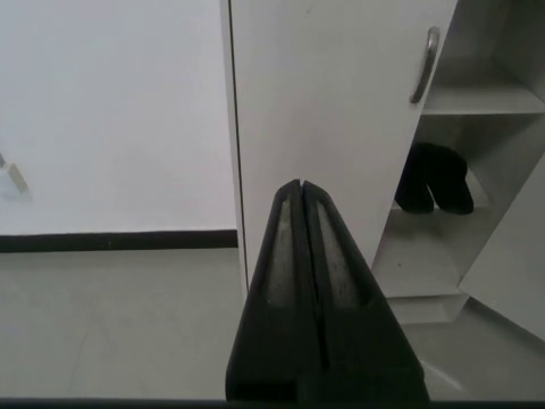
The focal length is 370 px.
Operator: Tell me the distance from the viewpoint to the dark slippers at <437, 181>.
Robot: 79.1 centimeters.
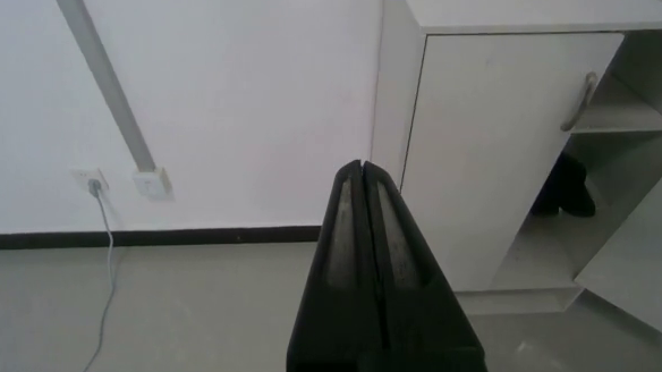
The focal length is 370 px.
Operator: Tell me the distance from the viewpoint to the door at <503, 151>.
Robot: 58.2 centimeters.
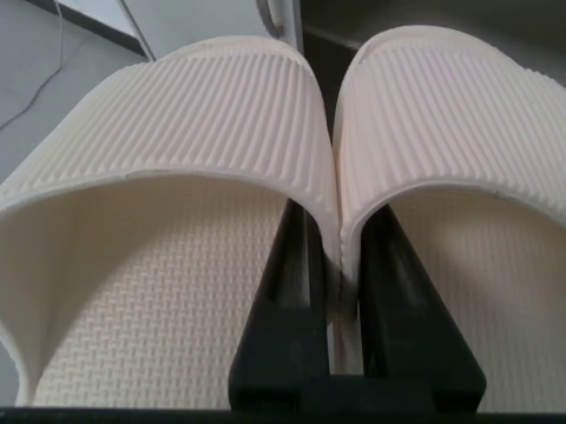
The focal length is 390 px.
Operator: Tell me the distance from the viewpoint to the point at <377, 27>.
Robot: 52.2 centimeters.
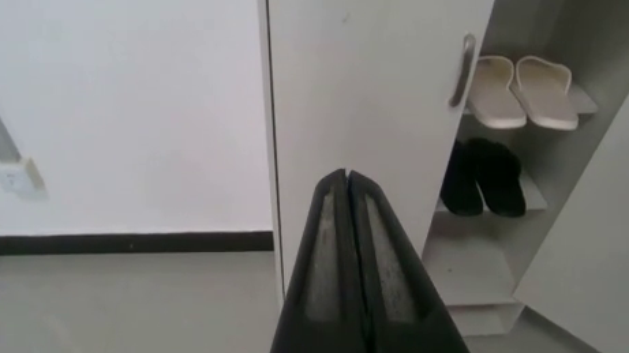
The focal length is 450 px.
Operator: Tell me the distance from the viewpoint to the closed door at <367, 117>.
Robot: 59.5 centimeters.
